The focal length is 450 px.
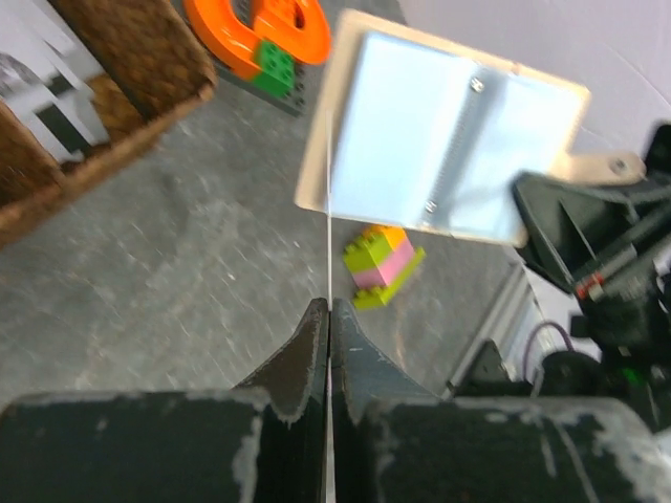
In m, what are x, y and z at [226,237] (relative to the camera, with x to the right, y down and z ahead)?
(-0.078, -0.010, 0.325)

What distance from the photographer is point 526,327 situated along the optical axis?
0.696 meters

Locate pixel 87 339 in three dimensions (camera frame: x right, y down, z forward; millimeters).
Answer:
(-134, 47, 243)

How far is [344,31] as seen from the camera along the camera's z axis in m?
0.216

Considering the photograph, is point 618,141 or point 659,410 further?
point 618,141

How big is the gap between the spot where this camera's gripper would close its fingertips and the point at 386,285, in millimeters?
255

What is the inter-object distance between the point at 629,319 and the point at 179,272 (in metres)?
0.327

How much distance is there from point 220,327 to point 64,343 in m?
0.095

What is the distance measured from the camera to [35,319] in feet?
0.744

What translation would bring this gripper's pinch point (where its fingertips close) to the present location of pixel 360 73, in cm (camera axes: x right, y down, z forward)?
(1.4, -10.6, 7.1)

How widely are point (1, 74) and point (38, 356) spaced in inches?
5.65

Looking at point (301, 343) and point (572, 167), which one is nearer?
point (301, 343)

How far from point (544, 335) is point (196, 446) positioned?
2.628 ft

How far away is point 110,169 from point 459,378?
0.424 metres

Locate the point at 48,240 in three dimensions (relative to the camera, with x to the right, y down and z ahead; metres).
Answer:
(-0.153, -0.006, 0.240)

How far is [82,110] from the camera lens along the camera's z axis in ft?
0.851

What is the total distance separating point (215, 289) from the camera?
308mm

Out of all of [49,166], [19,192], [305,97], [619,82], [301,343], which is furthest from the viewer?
[619,82]

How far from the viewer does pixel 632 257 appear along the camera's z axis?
0.297 m

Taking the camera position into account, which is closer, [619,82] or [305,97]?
[305,97]

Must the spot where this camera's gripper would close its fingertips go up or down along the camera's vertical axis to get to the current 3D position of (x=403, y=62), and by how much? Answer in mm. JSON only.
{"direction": "up", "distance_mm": 112}

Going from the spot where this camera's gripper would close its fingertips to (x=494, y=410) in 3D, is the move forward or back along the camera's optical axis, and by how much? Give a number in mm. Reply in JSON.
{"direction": "back", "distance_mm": 116}

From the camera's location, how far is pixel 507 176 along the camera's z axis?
0.268m

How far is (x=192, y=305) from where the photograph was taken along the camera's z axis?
0.293 meters

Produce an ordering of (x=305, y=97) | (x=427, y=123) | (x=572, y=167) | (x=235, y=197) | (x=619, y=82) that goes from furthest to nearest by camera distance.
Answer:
(x=619, y=82)
(x=305, y=97)
(x=235, y=197)
(x=572, y=167)
(x=427, y=123)

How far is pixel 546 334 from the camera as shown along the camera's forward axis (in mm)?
746

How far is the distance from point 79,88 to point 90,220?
0.252ft
